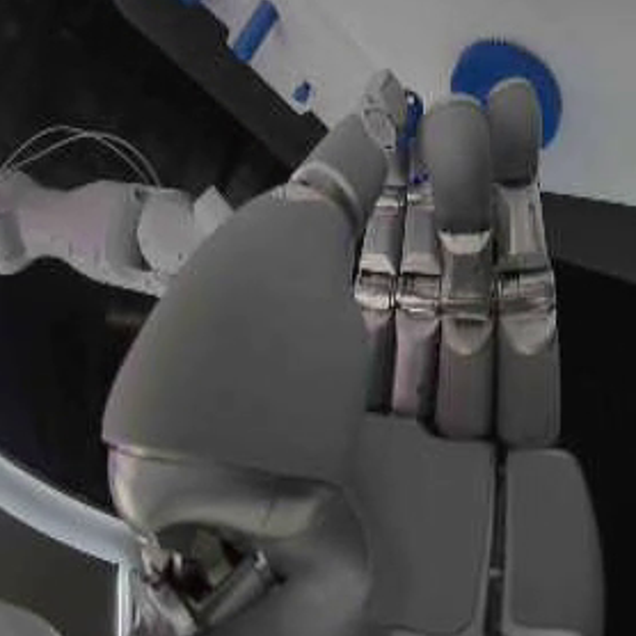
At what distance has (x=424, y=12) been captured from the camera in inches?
4.45

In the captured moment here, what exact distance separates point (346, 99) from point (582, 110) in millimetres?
181

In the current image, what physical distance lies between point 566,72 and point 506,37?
0.030 metres

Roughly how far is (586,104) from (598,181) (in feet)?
0.165

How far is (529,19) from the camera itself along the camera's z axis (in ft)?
0.266

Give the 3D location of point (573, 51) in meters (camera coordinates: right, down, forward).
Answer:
(0.105, -0.080, 0.078)

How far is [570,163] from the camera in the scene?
0.426ft

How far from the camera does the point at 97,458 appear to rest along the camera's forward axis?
144.5 centimetres

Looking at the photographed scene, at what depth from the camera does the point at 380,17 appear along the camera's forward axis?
132 millimetres

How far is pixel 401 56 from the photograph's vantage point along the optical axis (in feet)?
0.488

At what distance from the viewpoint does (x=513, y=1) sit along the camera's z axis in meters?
0.079

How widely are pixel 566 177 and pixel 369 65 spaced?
14.0 centimetres

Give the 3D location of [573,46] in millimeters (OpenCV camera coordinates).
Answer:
(103, -80, 77)

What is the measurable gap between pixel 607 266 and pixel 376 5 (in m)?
0.256

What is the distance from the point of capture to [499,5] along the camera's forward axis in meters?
0.085

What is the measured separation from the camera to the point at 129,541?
153.6 centimetres

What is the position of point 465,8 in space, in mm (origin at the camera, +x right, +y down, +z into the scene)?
(66, -106, 97)
